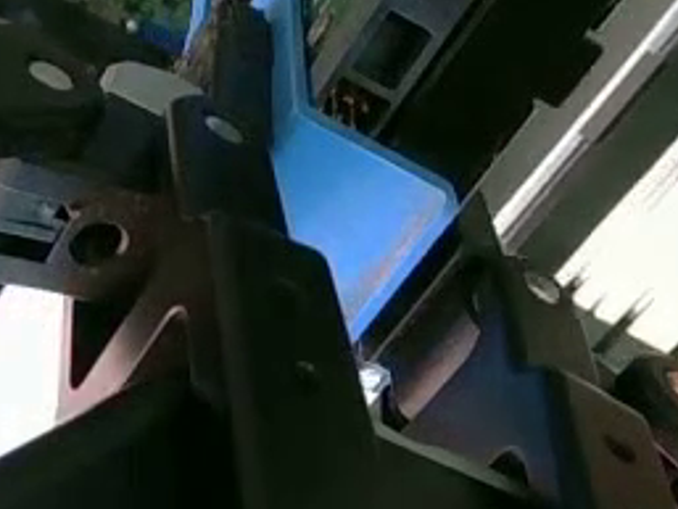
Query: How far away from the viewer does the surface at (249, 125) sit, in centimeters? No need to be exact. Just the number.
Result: 12
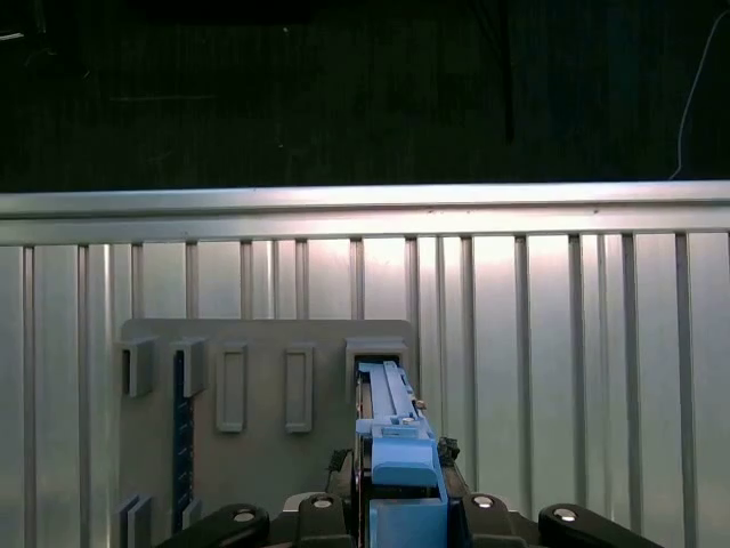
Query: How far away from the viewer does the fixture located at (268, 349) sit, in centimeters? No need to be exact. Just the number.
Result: 31
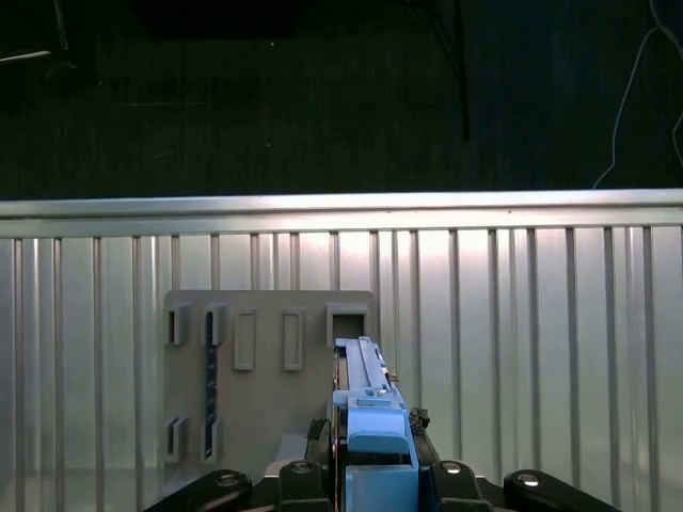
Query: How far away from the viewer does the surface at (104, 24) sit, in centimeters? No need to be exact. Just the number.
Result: 123
